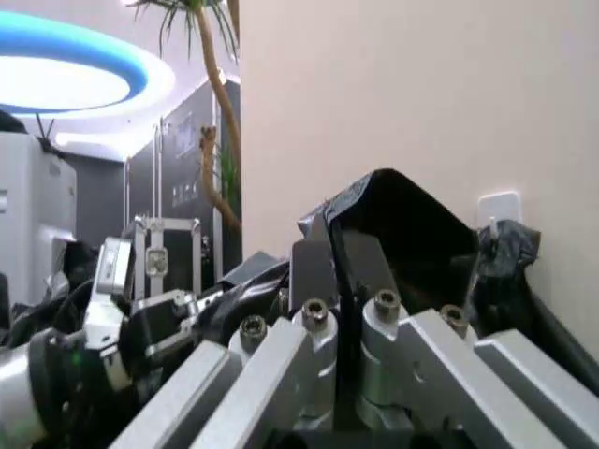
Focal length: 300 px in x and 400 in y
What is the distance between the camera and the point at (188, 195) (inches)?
66.2 inches.
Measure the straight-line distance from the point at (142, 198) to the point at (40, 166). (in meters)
0.813 meters.
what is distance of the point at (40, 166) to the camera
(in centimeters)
143.7 centimeters.
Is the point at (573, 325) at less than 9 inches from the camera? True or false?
False.
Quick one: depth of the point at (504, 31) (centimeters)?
40.5 centimeters.
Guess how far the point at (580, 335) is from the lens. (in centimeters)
34.4 centimeters.
